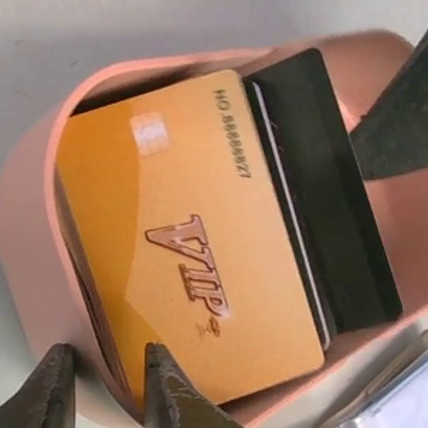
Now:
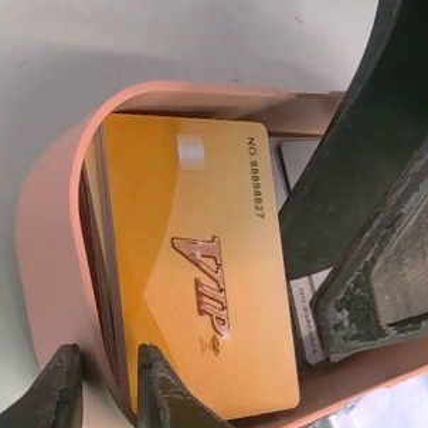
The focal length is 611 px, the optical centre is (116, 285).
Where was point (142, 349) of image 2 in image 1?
moved
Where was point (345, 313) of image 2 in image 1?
moved
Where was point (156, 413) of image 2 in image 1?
on the gripper
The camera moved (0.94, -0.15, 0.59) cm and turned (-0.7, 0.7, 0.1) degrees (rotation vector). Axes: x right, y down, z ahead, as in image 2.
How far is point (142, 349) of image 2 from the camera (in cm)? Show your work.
Match in image 1: it moved, so can't triangulate
Estimated depth ≈ 14.0 cm
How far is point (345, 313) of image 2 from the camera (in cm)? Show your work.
Match in image 1: it moved, so can't triangulate
Estimated depth ≈ 12.7 cm
